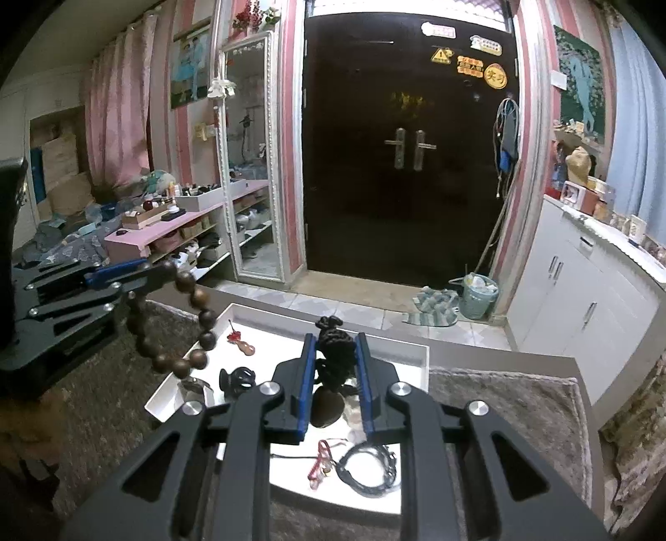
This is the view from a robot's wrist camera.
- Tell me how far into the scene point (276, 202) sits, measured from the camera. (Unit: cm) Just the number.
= 153.2
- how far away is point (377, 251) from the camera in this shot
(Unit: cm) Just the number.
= 187.3
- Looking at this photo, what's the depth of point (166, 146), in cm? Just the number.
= 154.4
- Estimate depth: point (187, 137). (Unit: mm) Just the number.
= 1466
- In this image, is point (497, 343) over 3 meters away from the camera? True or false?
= false
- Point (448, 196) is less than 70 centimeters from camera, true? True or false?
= false
